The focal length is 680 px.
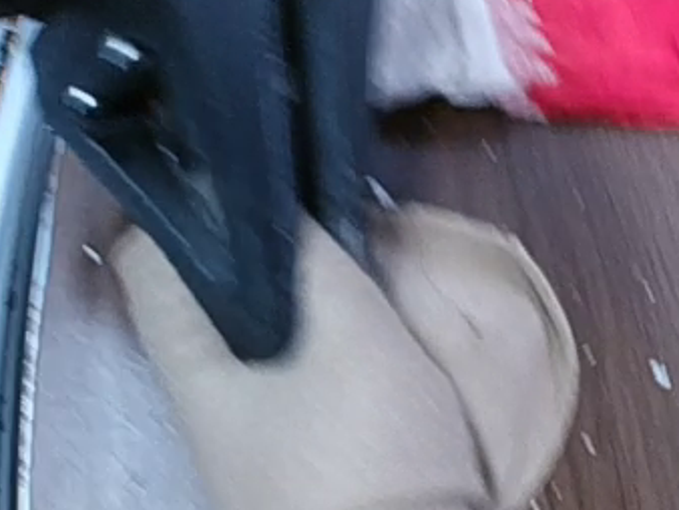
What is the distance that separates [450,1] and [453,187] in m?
0.062

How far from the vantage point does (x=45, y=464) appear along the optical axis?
5.52 inches

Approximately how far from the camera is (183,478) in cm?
14.0

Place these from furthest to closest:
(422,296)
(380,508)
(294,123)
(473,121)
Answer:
(473,121) > (422,296) > (294,123) > (380,508)

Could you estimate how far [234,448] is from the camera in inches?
4.43

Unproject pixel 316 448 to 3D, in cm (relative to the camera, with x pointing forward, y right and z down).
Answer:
(10.5, -0.4, 3.1)

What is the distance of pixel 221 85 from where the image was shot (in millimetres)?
104

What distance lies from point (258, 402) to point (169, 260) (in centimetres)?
3.3

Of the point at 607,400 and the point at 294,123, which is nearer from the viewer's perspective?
the point at 294,123

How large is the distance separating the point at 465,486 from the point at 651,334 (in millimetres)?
82

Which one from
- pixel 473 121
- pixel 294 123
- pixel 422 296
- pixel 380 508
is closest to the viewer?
pixel 380 508

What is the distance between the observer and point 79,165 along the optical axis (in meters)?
0.185

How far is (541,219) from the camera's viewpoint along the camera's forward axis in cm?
17.7

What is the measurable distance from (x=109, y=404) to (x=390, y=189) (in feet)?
0.296

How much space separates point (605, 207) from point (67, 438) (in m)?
0.151

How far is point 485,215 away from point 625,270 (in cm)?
4.0

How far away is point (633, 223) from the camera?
0.177 meters

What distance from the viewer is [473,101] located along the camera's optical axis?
198mm

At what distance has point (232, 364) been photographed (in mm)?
120

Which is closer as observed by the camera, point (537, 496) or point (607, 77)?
point (537, 496)

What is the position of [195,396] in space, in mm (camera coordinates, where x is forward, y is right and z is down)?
(122, -27, 26)

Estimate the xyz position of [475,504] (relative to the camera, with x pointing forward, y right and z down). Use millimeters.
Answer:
(107, 22, 42)

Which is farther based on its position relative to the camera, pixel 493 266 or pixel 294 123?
pixel 493 266
